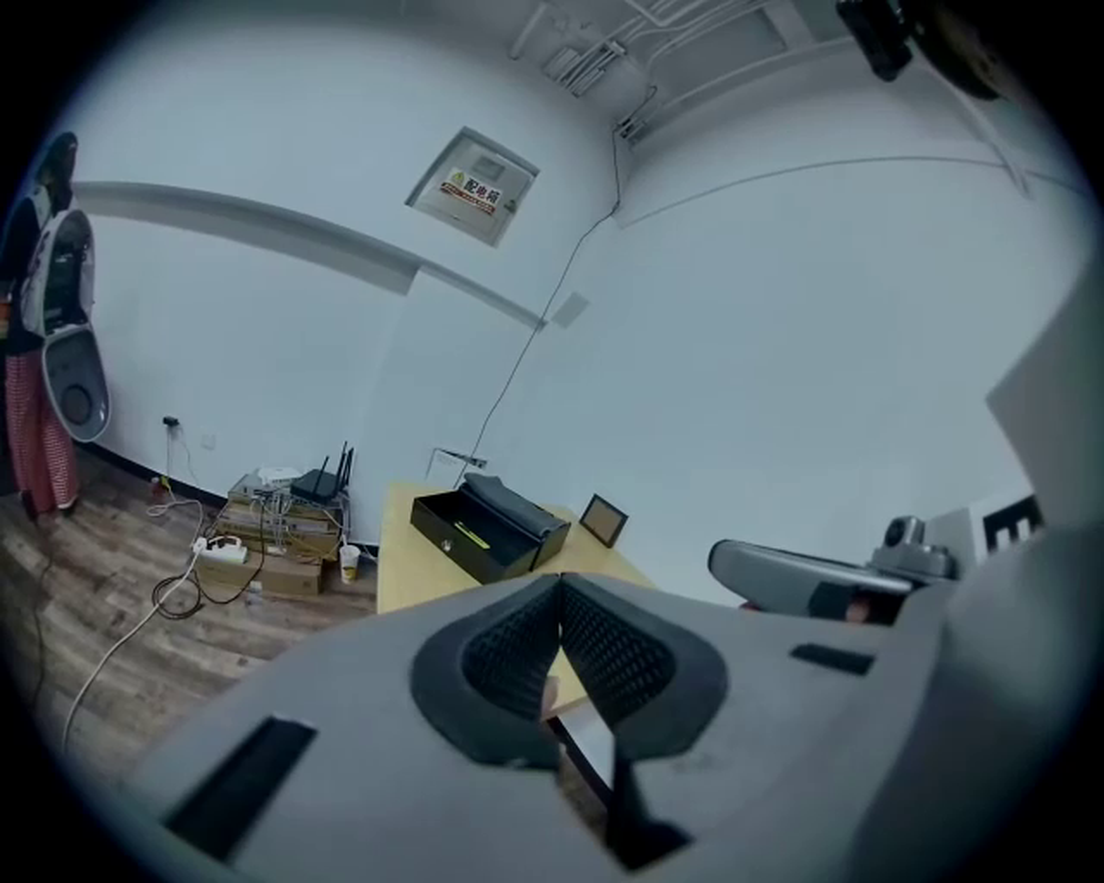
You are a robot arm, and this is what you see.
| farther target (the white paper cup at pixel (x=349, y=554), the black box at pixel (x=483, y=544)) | the white paper cup |
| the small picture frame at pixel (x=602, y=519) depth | 78 centimeters |
